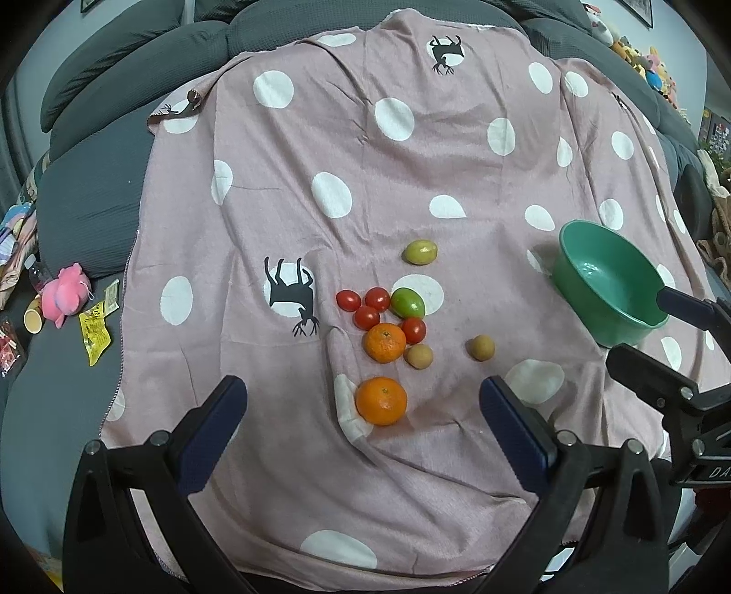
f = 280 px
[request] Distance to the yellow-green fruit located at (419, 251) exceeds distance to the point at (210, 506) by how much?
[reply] about 19.5 centimetres
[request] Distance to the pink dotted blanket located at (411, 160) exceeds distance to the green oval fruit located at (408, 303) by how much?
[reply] about 8.5 centimetres
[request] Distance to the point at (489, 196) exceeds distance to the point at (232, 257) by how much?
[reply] about 11.5 centimetres
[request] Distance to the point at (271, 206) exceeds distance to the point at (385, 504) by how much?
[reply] about 16.0 centimetres
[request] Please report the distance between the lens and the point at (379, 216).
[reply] about 40.1 centimetres
